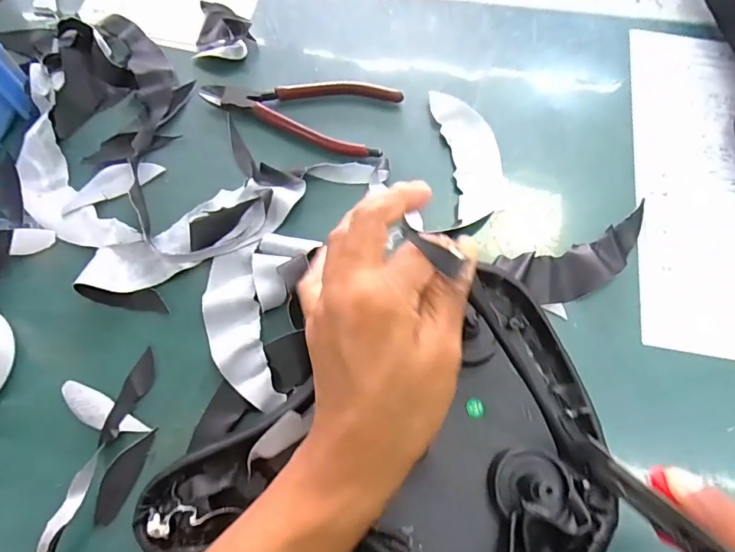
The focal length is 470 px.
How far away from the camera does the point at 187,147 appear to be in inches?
14.68

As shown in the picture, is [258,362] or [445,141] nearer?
[258,362]

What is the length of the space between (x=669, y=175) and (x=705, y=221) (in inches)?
1.77

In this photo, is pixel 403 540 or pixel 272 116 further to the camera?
pixel 272 116

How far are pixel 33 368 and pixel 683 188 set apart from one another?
49.3 centimetres

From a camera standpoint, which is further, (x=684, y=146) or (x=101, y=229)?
(x=684, y=146)

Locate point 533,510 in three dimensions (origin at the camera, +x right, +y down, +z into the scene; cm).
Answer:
(8.0, 11.3, 22.6)

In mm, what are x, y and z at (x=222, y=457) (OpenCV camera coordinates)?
(-78, 97, 251)

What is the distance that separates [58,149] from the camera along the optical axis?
0.37m

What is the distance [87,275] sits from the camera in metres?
0.32

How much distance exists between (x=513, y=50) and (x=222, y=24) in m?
0.26

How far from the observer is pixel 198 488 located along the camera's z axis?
0.807 ft

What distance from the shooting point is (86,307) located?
12.69 inches

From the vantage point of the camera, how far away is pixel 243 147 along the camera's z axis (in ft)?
1.23

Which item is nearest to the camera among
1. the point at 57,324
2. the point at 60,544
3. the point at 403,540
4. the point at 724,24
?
the point at 403,540

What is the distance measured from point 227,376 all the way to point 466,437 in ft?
0.50

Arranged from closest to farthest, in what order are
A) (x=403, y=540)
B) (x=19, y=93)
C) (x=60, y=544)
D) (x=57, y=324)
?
(x=403, y=540), (x=60, y=544), (x=57, y=324), (x=19, y=93)

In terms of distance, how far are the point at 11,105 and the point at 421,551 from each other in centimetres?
42.7

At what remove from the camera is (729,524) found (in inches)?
7.50

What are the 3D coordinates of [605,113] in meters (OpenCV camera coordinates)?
(0.198, -0.134, 0.388)

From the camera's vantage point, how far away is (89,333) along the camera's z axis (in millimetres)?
318

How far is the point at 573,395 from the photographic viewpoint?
26.9 cm

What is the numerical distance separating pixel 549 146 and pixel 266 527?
33.4 cm
